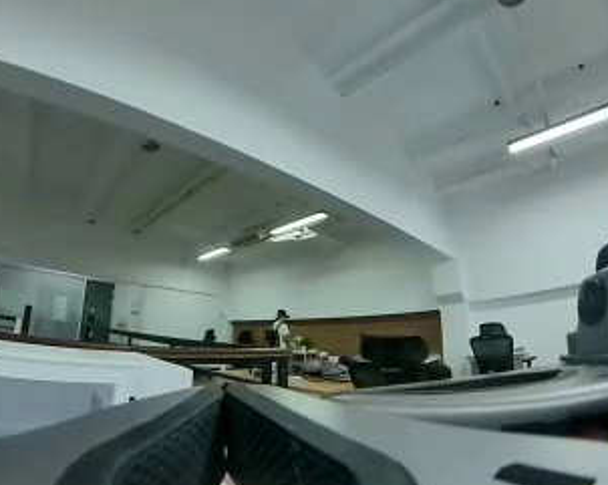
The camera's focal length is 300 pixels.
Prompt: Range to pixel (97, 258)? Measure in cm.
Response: 462.9 centimetres

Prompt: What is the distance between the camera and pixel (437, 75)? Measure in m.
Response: 2.972 metres

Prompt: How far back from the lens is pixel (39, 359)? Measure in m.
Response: 0.347 metres

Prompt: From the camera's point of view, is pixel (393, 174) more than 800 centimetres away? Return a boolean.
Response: false

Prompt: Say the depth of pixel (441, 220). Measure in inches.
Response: 176.4 inches

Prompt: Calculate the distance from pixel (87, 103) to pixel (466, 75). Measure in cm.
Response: 348.7 centimetres

